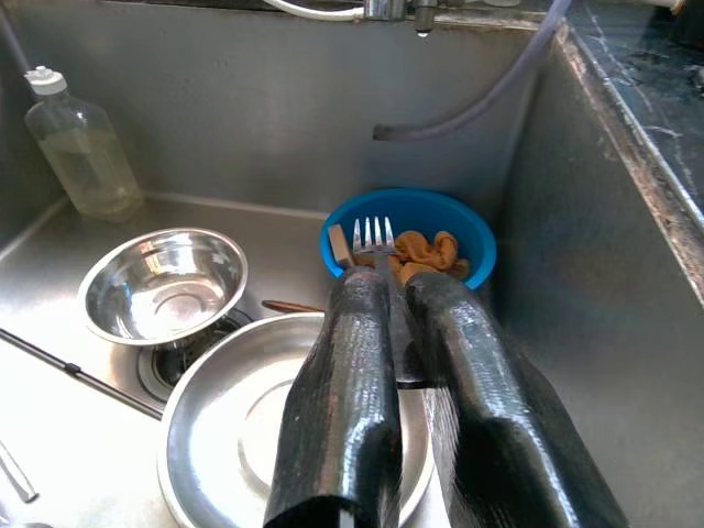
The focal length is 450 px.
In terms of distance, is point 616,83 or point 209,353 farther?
point 209,353

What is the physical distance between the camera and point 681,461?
0.122 metres

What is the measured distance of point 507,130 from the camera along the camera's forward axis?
369 mm

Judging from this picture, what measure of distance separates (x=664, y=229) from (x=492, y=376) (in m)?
0.121

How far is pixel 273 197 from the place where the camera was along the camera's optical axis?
0.483 metres

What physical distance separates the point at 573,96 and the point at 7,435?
45.1 cm

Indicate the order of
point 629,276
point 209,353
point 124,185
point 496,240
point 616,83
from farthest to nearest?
point 124,185
point 496,240
point 209,353
point 616,83
point 629,276

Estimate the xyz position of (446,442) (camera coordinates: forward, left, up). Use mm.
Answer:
(69, -15, -29)

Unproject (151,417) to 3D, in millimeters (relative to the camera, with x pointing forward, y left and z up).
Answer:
(335, 153, -123)

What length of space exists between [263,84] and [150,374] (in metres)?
0.271

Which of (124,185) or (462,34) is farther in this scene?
(124,185)

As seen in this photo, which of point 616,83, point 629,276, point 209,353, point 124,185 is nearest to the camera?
point 629,276

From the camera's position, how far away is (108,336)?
34.7cm

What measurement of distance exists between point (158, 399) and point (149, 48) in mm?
310

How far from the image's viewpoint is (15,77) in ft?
1.427

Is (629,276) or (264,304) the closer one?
(629,276)

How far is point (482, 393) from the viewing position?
0.198 feet

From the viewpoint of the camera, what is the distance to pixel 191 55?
0.395 meters

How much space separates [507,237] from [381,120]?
151mm

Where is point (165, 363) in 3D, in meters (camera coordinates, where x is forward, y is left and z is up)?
(0.365, 0.155, -0.089)

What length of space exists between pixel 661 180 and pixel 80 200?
1.717 feet

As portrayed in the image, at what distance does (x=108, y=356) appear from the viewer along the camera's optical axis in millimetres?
376

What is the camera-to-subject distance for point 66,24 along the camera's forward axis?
0.399 m
